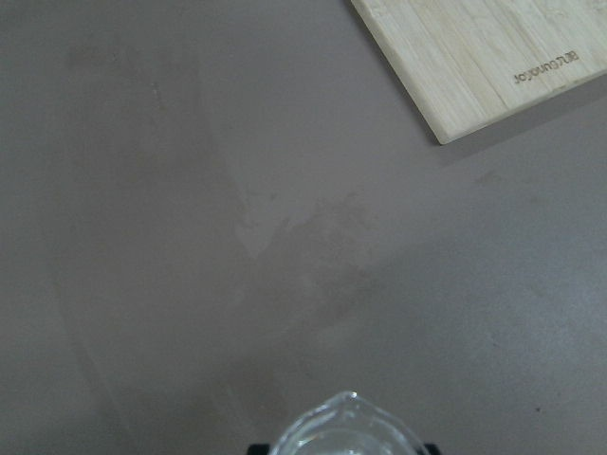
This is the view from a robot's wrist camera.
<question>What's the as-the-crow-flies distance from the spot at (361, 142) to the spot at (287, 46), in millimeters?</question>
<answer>Roughly 123 mm</answer>
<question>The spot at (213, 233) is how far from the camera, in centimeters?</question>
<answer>Roughly 37.1 cm</answer>
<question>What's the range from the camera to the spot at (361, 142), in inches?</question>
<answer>Roughly 15.7 in</answer>
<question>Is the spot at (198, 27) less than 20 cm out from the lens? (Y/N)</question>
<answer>N</answer>
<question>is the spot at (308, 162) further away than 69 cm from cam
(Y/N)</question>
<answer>N</answer>
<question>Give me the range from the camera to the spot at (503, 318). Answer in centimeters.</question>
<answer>Roughly 35.5 cm</answer>
